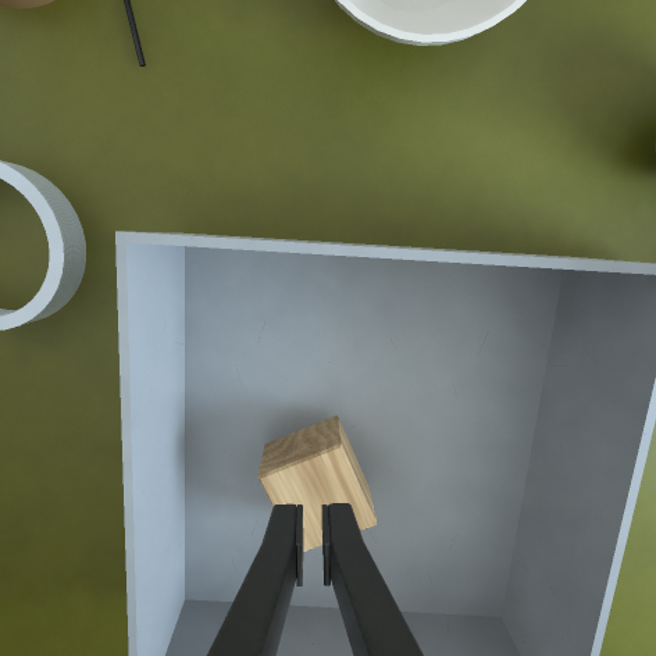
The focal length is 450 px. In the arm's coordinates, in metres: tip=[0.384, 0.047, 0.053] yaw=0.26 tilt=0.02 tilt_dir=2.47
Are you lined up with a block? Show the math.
Block: pixel (316, 477)
Where the gripper would land: (312, 391)
Offset right in the picture: about 0.001 m
Offset up in the picture: about -0.033 m
Picture right, in the arm's axes = (cos(yaw), sin(yaw)) = (cos(0.26), sin(0.26)) = (0.966, 0.257)
Picture up, in the arm's axes = (-sin(yaw), cos(yaw)) = (-0.257, 0.966)
Move = offset right * picture right + offset up * picture up = 0.001 * (0.966, 0.257) + (-0.033) * (-0.257, 0.966) = (0.009, -0.032) m
Target = tip + move = (0.384, 0.047) + (0.009, -0.032) = (0.393, 0.015) m
Length of the move = sqrt(0.009^2 + (-0.032)^2) = 0.033 m
Lined up (within 0.02 m)? 0.033 >= 0.02, so no
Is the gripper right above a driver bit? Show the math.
Driver bit: pixel (135, 32)
Where the gripper would land: (312, 391)
Offset right in the picture: about -0.090 m
Offset up in the picture: about 0.196 m
Picture right, in the arm's axes = (cos(yaw), sin(yaw)) = (cos(0.26), sin(0.26)) = (0.966, 0.257)
Picture up, in the arm's axes = (-sin(yaw), cos(yaw)) = (-0.257, 0.966)
Move = offset right * picture right + offset up * picture up = -0.090 * (0.966, 0.257) + 0.196 * (-0.257, 0.966) = (-0.137, 0.166) m
Target = tip + move = (0.384, 0.047) + (-0.137, 0.166) = (0.247, 0.213) m
Length of the move = sqrt((-0.137)^2 + 0.166^2) = 0.215 m
Lined up (within 0.02 m)? 0.215 >= 0.02, so no
